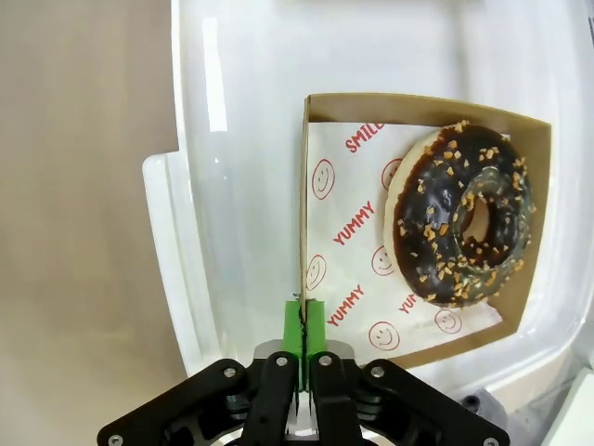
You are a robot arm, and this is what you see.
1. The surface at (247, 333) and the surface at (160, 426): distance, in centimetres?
9 centimetres
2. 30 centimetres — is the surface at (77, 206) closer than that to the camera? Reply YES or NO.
YES
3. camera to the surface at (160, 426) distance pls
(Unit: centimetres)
7 centimetres
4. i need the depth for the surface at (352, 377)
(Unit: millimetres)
100 millimetres
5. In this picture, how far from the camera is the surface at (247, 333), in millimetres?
164 millimetres
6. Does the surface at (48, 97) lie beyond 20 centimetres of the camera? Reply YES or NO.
NO
